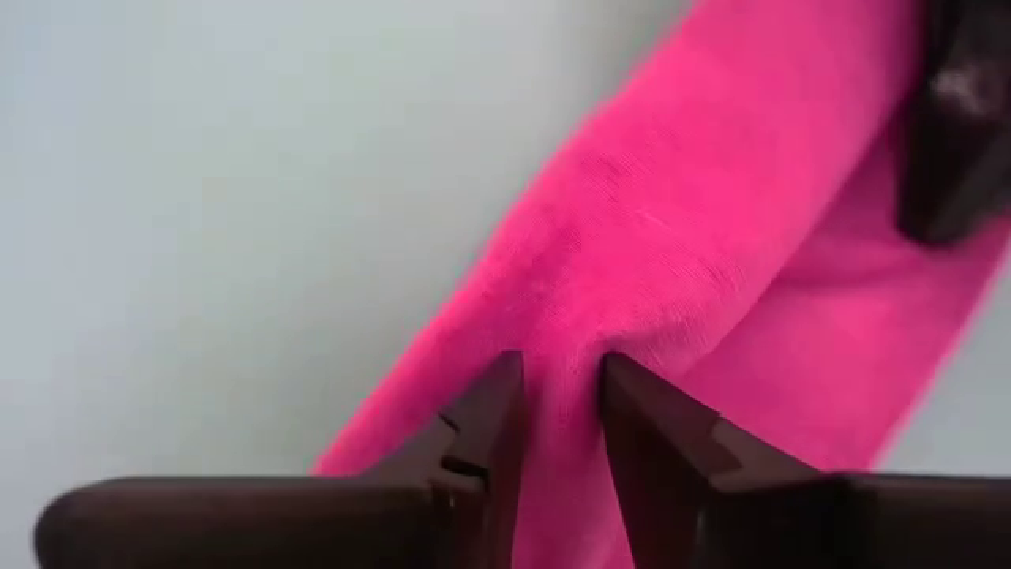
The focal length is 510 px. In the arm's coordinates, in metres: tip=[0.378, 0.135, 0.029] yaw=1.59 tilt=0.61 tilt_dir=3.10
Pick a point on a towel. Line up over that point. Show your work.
Towel: pixel (556, 356)
Going straight down, the gripper lands at: (557, 374)
Offset right in the image ≈ -0.001 m
Offset up in the image ≈ 0.003 m
Image right, in the arm's axes = (cos(yaw), sin(yaw)) = (cos(1.59), sin(1.59)) = (-0.019, 1.000)
Image up, in the arm's axes = (-sin(yaw), cos(yaw)) = (-1.000, -0.019)
Move = offset right * image right + offset up * image up = -0.001 * (-0.019, 1.000) + 0.003 * (-1.000, -0.019) = (-0.003, -0.001) m
Goal = tip + move = (0.378, 0.135) + (-0.003, -0.001) = (0.375, 0.134) m
Distance to move = sqrt((-0.003)^2 + (-0.001)^2) = 0.003 m
Lined up already (within 0.02 m)? 0.003 < 0.02, so yes
